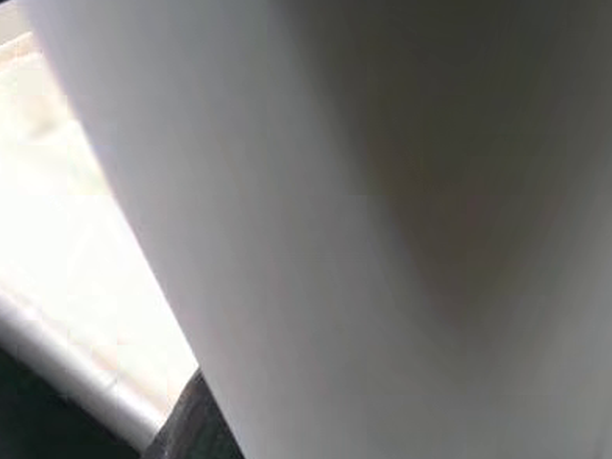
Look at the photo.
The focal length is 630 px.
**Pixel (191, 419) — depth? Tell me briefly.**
Pixel (191, 419) sits about 65 millimeters away.

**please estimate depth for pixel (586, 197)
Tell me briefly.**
It's roughly 48 millimeters from the lens.

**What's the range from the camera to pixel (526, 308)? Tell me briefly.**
Depth: 52 millimeters.

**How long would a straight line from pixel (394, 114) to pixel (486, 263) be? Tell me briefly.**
It's about 15 millimeters.

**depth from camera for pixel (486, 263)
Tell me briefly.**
51 millimeters from the camera.

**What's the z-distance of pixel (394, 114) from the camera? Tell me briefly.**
About 46 millimeters from the camera.

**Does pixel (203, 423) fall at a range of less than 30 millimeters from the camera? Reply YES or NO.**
NO

